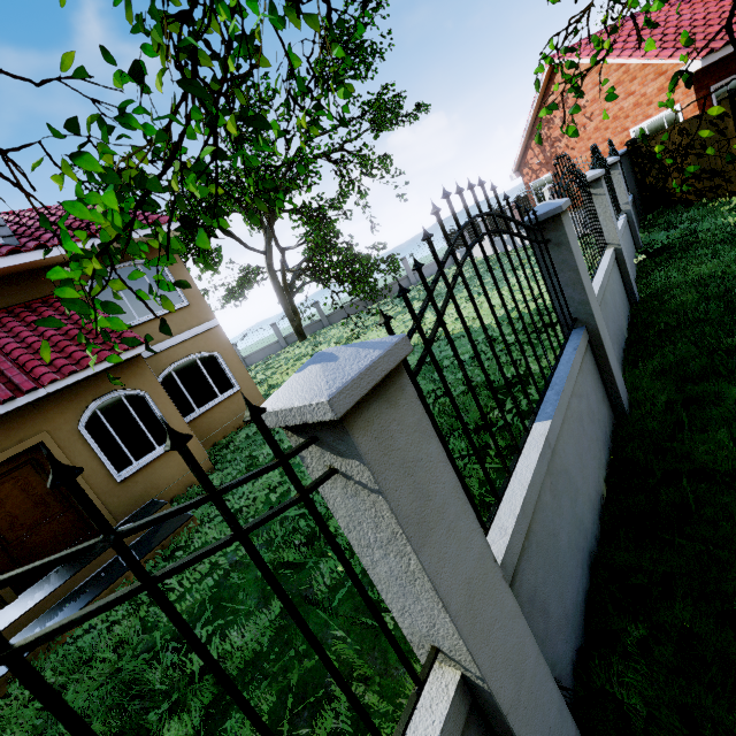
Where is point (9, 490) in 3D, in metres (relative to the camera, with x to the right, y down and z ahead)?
(-6.24, 2.13, 6.41)

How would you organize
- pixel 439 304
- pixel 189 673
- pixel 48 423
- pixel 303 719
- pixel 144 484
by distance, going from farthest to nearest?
pixel 439 304, pixel 144 484, pixel 48 423, pixel 189 673, pixel 303 719

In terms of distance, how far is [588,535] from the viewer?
293 cm

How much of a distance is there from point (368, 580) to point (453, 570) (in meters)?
2.84

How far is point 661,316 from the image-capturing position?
19.5 feet

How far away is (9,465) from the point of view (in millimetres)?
6445

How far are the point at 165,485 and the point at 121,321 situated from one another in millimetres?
7103

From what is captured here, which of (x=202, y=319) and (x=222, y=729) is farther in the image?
(x=202, y=319)

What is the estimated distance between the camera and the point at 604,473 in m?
3.58

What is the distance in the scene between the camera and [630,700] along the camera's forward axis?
2121 millimetres

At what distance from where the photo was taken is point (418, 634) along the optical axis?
5.10 ft

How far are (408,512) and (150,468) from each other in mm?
8354

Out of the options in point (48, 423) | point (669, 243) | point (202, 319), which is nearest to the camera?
point (48, 423)

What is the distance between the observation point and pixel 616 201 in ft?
29.2

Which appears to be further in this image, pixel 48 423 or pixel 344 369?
pixel 48 423

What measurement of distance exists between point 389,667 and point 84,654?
3990mm

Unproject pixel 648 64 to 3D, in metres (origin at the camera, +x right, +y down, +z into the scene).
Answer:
(9.33, -10.09, 12.26)

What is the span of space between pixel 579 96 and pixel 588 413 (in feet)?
9.80

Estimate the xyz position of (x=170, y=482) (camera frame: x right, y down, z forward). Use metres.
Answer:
(-4.36, 2.53, 8.13)

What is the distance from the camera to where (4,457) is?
250 inches

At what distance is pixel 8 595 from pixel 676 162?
1791 cm

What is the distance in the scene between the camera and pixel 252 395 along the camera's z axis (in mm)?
12211

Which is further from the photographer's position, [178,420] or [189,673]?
[178,420]
